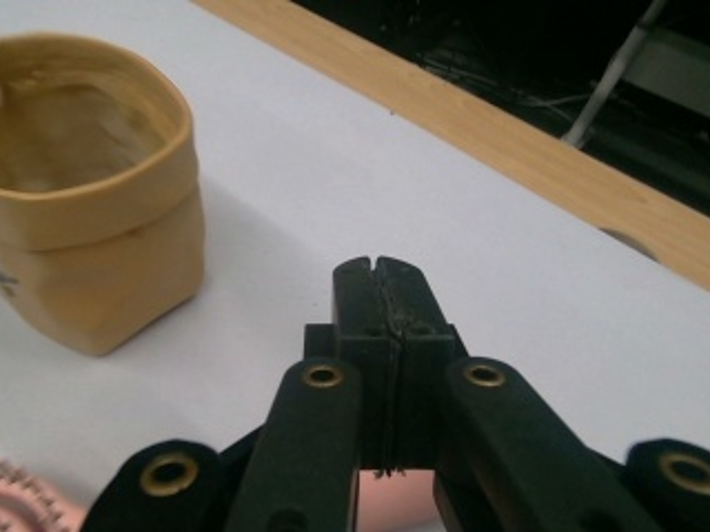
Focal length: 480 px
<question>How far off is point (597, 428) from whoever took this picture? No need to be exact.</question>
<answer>7in</answer>
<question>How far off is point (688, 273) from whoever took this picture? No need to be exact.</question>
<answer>11in</answer>
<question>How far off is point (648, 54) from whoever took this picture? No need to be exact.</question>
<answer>51in</answer>
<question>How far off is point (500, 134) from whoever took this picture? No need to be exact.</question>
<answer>13in</answer>
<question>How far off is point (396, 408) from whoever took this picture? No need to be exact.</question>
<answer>3in</answer>
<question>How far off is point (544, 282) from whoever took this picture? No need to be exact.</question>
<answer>9in</answer>
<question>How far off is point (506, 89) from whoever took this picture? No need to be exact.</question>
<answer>66in</answer>
